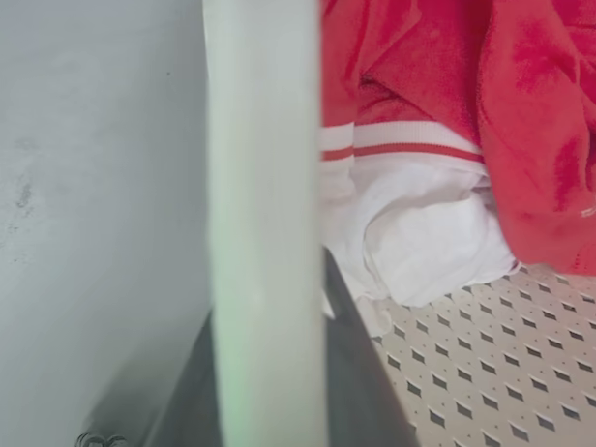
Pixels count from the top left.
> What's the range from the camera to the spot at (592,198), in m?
0.203 meters.
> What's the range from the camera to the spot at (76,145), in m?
0.363 meters.
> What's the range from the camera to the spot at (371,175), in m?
0.203 meters.
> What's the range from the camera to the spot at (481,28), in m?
0.185 meters.
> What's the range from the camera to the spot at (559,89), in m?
0.184 meters.
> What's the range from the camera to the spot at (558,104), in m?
0.186 meters.
